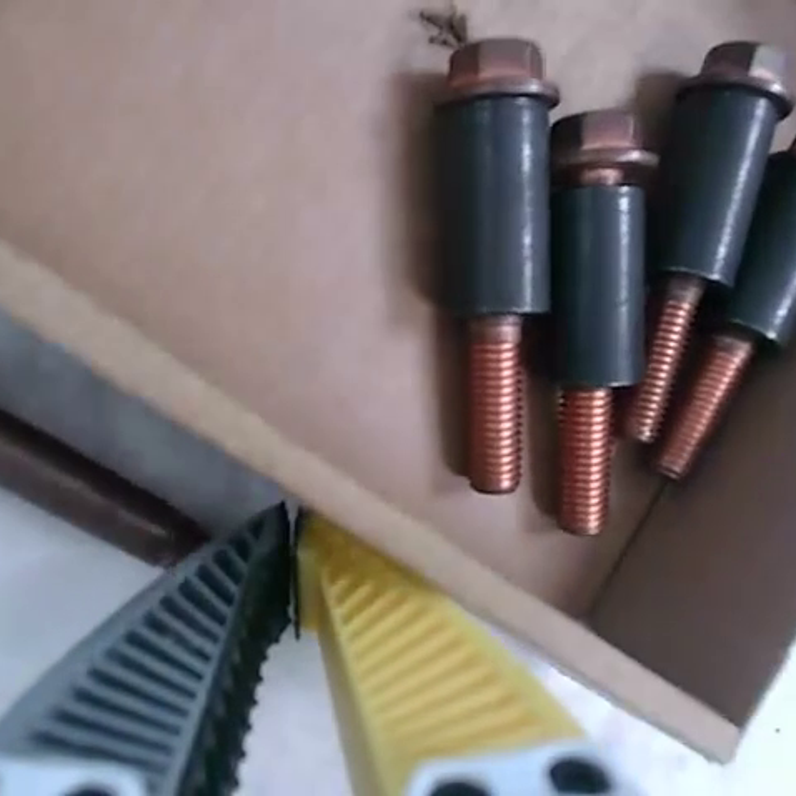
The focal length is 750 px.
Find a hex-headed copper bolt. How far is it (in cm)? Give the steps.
Location: (492, 117)
Edges: (481, 492), (499, 39)
Apparent size = √((499 - 481)² + (492 - 39)²) = 453 px
True size ≈ 7.2 cm
Distance = focal length × true size / apparent size = 750 × 7.2 / 453 = 11.9 cm
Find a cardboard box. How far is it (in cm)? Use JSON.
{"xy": [177, 180], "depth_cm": 11.5}
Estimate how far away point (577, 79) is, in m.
0.13
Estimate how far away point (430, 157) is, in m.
0.13
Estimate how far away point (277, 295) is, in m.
0.12
